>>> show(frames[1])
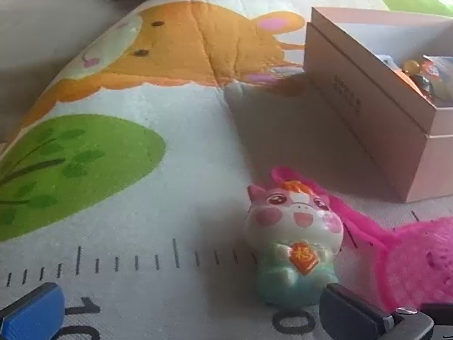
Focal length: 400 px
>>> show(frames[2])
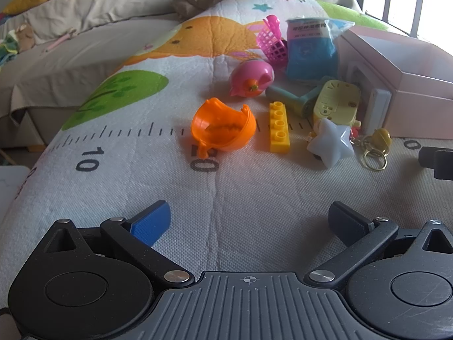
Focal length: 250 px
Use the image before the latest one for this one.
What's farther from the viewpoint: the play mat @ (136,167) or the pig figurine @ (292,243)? play mat
